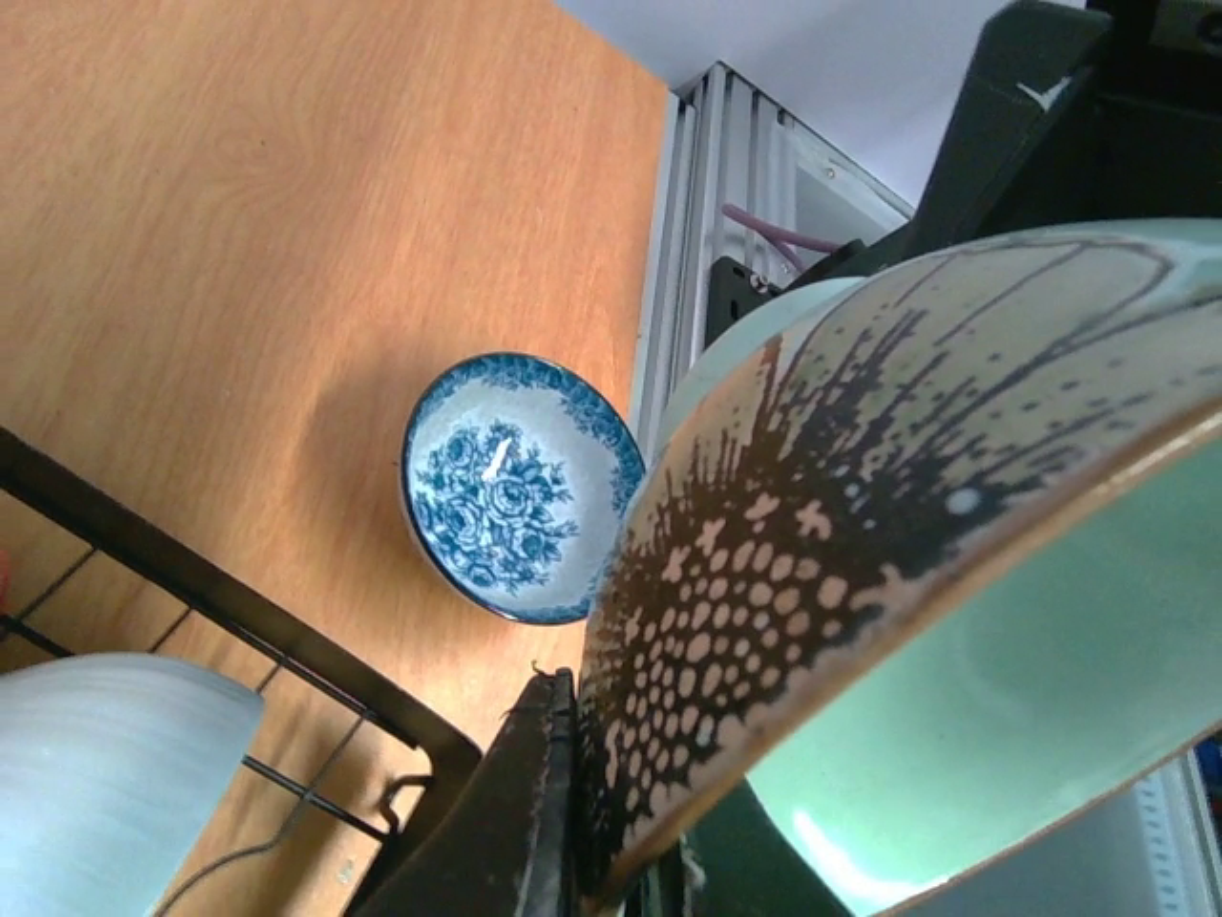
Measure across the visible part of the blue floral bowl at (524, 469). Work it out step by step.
Real size: about 10.9 cm
Edges: (468, 596), (558, 365)
Size in the image = sqrt((558 - 468)^2 + (596 - 365)^2) = 248 px
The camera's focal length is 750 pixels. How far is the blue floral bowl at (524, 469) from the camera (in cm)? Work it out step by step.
Depth = focal length * real size / size in the image = 750 * 10.9 / 248 = 33.0 cm
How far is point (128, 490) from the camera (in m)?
0.277
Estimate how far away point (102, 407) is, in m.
0.281
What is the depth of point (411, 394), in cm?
35.7
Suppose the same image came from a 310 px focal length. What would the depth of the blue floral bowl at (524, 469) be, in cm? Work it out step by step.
Depth = focal length * real size / size in the image = 310 * 10.9 / 248 = 13.6 cm
